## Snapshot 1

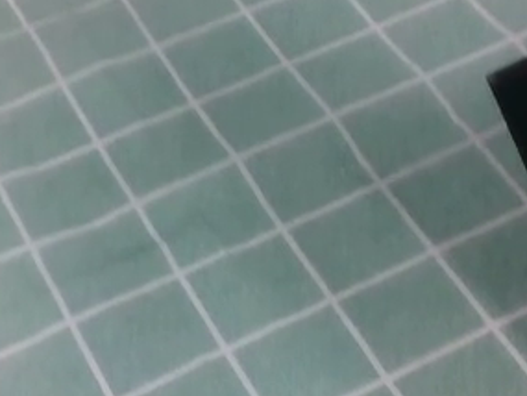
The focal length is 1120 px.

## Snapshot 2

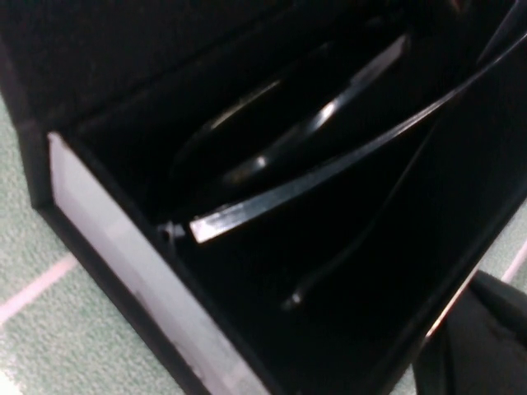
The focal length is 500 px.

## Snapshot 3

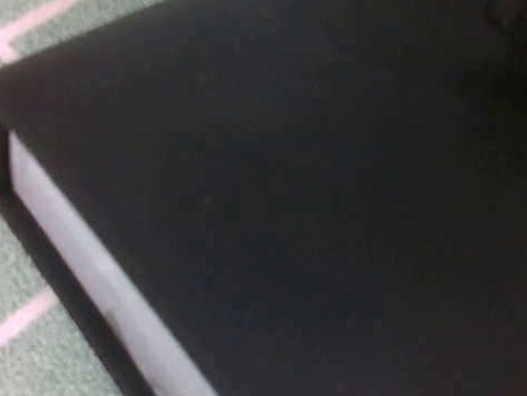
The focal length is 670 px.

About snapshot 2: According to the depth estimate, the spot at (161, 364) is 0.10 m from the camera.
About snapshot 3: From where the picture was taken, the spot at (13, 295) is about 0.10 m away.
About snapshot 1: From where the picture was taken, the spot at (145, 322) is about 0.43 m away.
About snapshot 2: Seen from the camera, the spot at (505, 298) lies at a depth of 0.10 m.
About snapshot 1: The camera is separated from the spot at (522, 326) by 0.43 m.
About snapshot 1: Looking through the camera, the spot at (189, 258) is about 0.45 m away.
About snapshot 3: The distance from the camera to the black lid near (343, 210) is 0.08 m.
